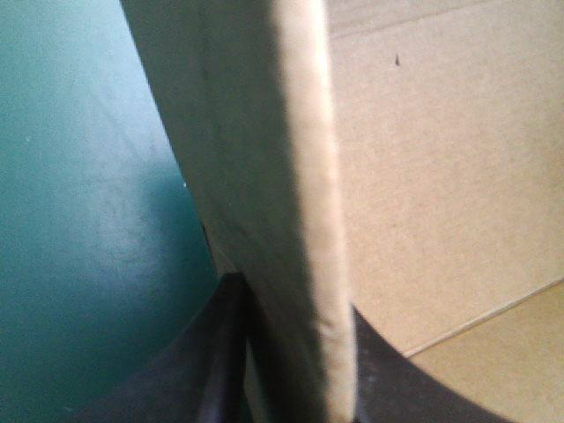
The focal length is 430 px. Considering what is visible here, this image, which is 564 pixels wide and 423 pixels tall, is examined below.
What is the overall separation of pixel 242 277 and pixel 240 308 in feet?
0.04

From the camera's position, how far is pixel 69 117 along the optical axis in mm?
212

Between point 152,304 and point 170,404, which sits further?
point 152,304

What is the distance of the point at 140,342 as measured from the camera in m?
0.20

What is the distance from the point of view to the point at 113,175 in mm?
211

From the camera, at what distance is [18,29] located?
0.21 metres

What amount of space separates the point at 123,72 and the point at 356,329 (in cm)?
19.1

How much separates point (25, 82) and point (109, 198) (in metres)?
0.07

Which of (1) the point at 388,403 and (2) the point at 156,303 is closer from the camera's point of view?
(1) the point at 388,403

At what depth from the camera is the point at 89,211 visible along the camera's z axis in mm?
204

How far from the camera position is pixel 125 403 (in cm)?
6.2

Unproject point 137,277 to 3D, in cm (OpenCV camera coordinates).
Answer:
(-6.6, 4.1, 20.4)

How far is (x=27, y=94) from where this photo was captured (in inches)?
8.20

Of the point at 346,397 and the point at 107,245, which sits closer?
the point at 346,397

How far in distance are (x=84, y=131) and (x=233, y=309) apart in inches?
6.12

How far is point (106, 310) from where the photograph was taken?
197 mm

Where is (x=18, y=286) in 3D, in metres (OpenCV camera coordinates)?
(-0.111, 0.041, 0.188)

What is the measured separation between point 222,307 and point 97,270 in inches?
4.99

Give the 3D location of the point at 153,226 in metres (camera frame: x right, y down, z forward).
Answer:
(-0.060, 0.018, 0.211)

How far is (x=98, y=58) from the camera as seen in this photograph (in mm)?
224

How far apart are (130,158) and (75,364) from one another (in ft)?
0.31
